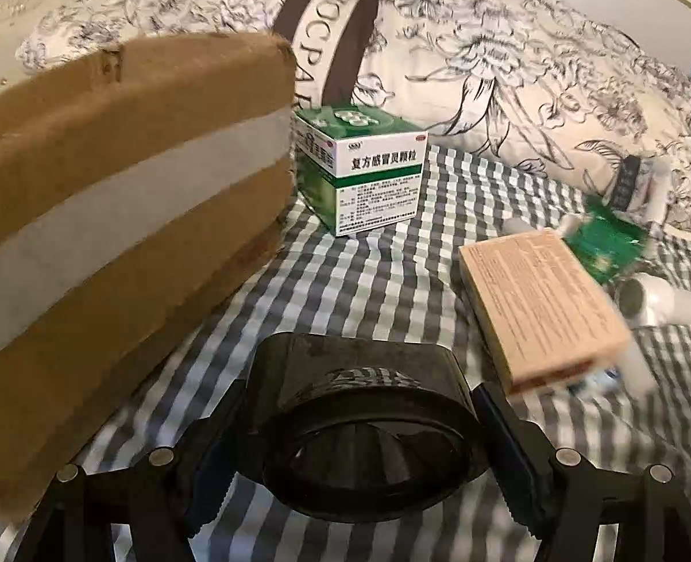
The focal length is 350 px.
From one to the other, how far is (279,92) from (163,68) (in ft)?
0.234

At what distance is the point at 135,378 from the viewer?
0.153 meters

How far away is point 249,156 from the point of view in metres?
0.166

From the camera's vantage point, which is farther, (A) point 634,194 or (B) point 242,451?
(A) point 634,194

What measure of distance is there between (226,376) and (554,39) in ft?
1.787

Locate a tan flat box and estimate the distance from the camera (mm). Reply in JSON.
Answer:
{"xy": [543, 308], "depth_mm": 171}

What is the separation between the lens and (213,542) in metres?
0.112

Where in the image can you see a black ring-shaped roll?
(359, 389)

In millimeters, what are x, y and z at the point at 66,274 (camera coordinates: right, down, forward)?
(-96, -3, 94)

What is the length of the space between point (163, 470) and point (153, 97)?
0.382 ft

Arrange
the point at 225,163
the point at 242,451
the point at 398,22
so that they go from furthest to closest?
the point at 398,22 > the point at 225,163 > the point at 242,451

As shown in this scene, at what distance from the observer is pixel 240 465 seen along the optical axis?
8.7 cm

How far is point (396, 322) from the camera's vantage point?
20.7 cm

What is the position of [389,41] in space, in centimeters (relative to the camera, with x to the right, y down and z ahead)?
(4.9, -28.8, 35.3)

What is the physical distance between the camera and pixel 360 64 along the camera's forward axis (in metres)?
0.353

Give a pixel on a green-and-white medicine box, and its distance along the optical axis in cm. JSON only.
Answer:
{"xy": [370, 170], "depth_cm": 23.9}

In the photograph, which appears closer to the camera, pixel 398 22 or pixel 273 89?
pixel 273 89

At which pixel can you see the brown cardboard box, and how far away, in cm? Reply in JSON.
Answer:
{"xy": [89, 222], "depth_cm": 9.7}

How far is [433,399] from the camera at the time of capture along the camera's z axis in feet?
0.279

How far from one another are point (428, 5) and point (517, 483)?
517 mm

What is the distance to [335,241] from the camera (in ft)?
0.863
